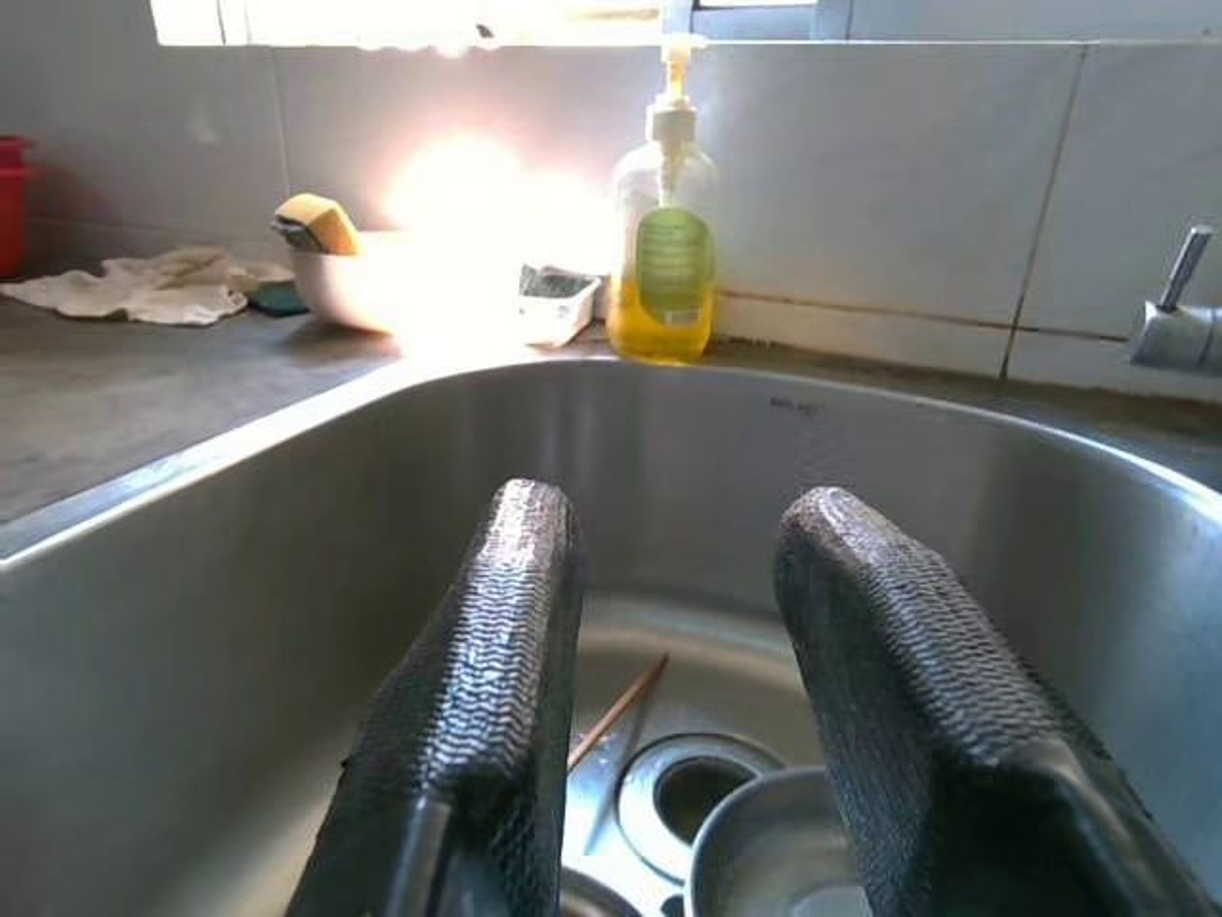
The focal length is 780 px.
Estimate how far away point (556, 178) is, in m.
0.560
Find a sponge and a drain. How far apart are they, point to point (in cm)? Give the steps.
Sponge: at (312, 218), depth ≈ 49.7 cm
Drain: at (676, 782), depth ≈ 44.7 cm
Gap across the image ≈ 41.1 cm
Depth gap = 49.7 − 44.7 = 5.0 cm
Distance = √(gap across the image² + depth gap²) = √(41.1² + 5.0²) = 41.4 cm
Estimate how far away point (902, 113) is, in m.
0.460
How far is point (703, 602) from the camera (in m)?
0.530
